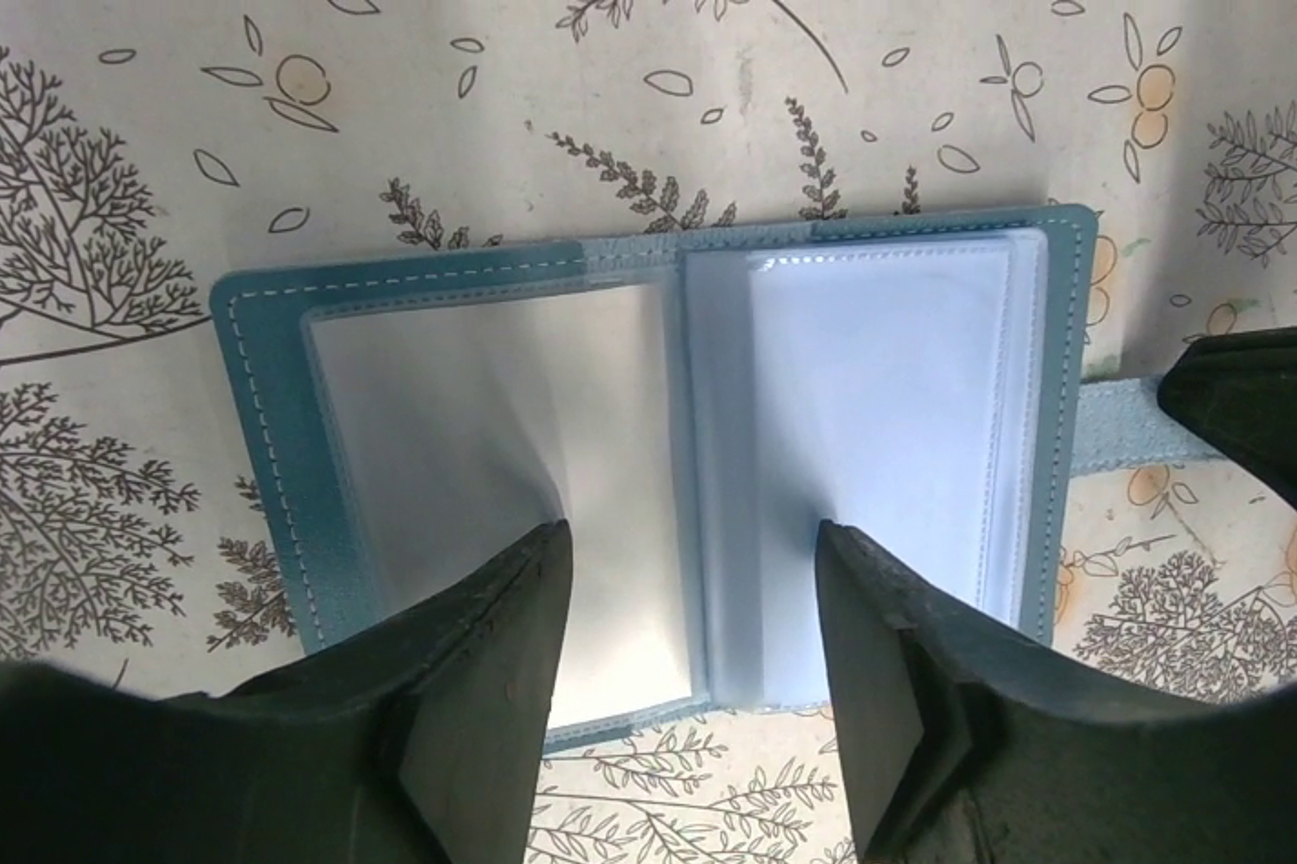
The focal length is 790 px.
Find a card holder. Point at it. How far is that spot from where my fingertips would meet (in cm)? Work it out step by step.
Where the fingertips would meet: at (696, 543), depth ≈ 14.9 cm
Card holder: at (706, 390), depth ≈ 14.7 cm
Ahead = object depth - fingertip depth = 14.7 - 14.9 = -0.2 cm
Right of the fingertips ≈ 0.2 cm
Down from the fingertips ≈ -2.9 cm
Distance = √(ahead² + right² + down²) = √((-0.2)² + 0.2² + (-2.9)²) = 2.9 cm
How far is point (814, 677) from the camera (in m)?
0.173
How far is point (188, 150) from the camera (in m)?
0.119
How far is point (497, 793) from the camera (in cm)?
9.4
